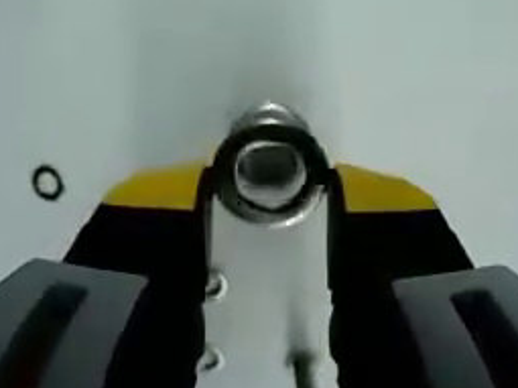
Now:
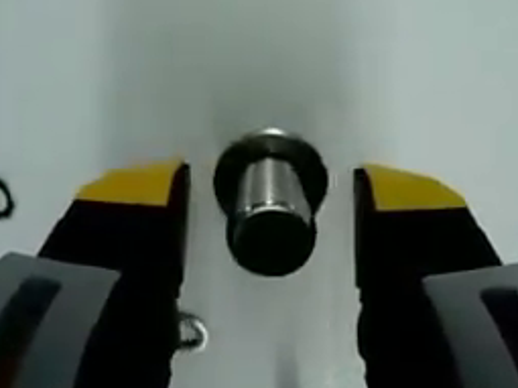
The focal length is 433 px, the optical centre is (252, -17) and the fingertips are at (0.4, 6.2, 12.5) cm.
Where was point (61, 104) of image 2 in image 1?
[97, 105]
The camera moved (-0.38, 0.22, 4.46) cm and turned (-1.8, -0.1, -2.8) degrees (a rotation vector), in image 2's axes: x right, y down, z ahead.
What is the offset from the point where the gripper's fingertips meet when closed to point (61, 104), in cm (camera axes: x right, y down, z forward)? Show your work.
Match in image 1: (97, 105)
Lens distortion: too large to triangulate
Depth by eye ~ 14.7 cm
Right of the camera ~ -7.2 cm
Down from the camera ~ 4.6 cm
Offset = (right, down, depth) - fingertips = (-7.2, 4.6, 14.7) - (0.4, 6.2, 12.5) = (-7.6, -1.6, 2.2) cm
Is that point where the fingertips would close? no
